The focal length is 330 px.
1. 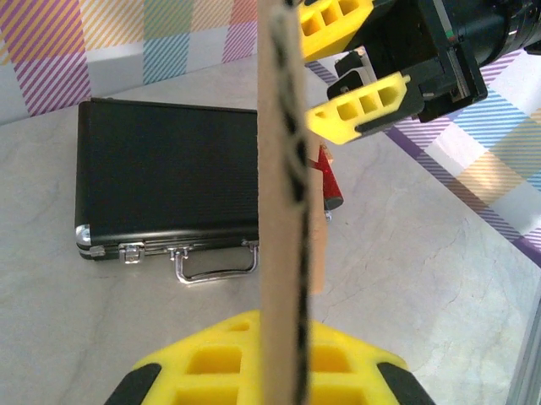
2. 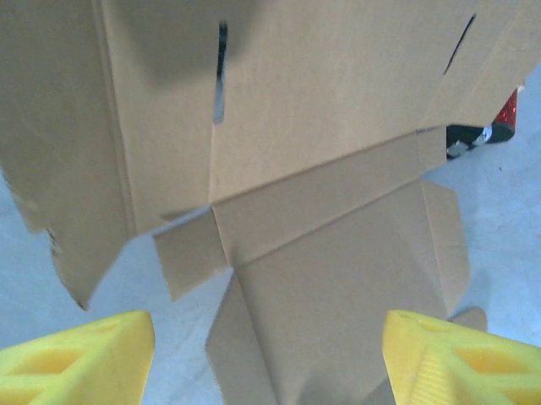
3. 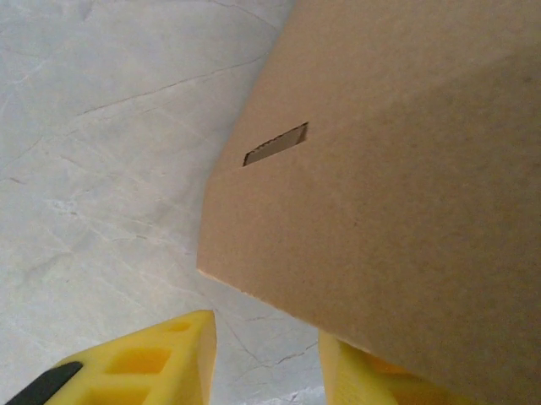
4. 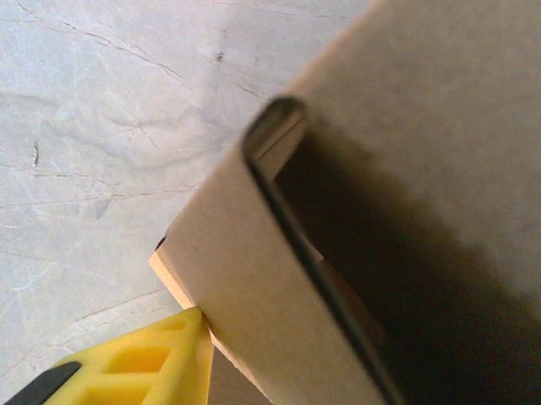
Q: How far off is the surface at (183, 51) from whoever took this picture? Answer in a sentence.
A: Its depth is about 19.6 centimetres.
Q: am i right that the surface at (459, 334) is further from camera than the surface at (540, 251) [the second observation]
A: No
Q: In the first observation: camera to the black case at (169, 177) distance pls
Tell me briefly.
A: About 38.4 centimetres.
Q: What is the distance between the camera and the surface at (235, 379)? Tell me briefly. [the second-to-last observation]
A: Depth: 17.4 centimetres.
